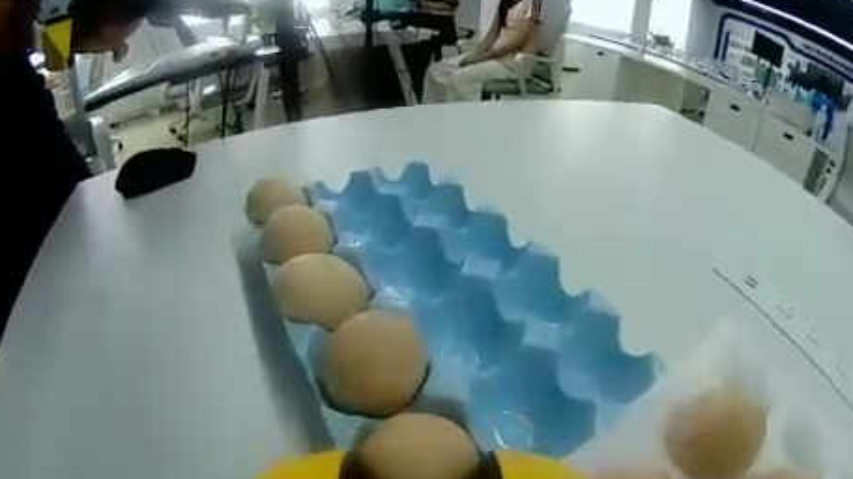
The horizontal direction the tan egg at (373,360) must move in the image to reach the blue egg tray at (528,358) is right.
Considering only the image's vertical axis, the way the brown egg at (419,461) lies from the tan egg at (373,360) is down.
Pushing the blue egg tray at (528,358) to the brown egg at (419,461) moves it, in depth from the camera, closer
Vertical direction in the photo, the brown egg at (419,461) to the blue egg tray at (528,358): up.
